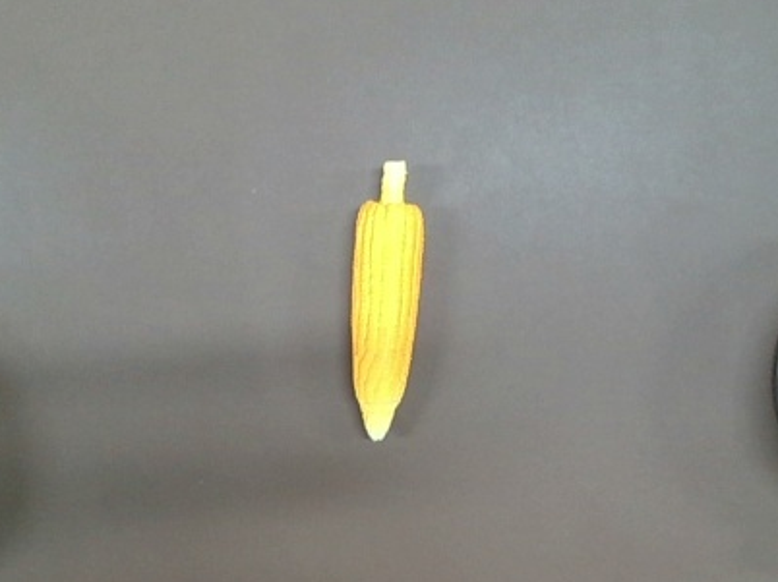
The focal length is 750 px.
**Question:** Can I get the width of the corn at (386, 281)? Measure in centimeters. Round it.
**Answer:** Roughly 5cm

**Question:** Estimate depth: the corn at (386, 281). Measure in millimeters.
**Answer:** Roughly 547mm

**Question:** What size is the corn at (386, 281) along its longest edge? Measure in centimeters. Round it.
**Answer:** Roughly 21cm

